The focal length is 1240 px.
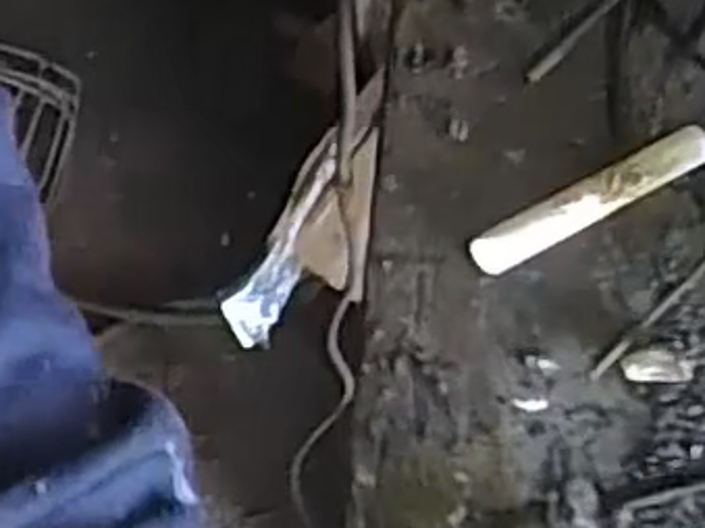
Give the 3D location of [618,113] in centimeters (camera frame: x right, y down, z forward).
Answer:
(8.0, -4.5, 37.6)

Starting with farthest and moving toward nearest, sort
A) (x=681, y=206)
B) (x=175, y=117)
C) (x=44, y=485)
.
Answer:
(x=175, y=117) > (x=681, y=206) > (x=44, y=485)

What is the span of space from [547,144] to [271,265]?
2.065 feet

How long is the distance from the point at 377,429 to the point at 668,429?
0.267 feet

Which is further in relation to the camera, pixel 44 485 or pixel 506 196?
pixel 506 196

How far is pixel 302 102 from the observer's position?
130.8 centimetres

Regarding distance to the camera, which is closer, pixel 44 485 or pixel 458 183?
pixel 44 485

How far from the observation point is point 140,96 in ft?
4.422

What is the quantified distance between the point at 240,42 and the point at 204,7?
0.058 m

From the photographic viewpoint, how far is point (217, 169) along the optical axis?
1.308m

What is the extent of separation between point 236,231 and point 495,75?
92.3 cm

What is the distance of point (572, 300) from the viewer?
0.359 meters

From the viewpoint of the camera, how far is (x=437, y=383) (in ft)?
1.133

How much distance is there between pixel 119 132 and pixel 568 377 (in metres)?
1.041

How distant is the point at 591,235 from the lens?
0.363 meters

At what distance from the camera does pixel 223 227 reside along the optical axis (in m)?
1.291

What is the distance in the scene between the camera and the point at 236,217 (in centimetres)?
129.2

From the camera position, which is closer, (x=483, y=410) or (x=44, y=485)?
(x=44, y=485)

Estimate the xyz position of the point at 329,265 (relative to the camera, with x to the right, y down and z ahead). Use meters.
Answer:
(-0.018, 0.001, 0.993)

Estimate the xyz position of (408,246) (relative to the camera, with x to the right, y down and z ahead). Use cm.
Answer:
(1.6, -0.5, 35.9)

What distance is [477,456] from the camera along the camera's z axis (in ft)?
1.117

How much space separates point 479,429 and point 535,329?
0.033 metres

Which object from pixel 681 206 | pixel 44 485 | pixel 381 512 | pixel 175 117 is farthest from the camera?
pixel 175 117
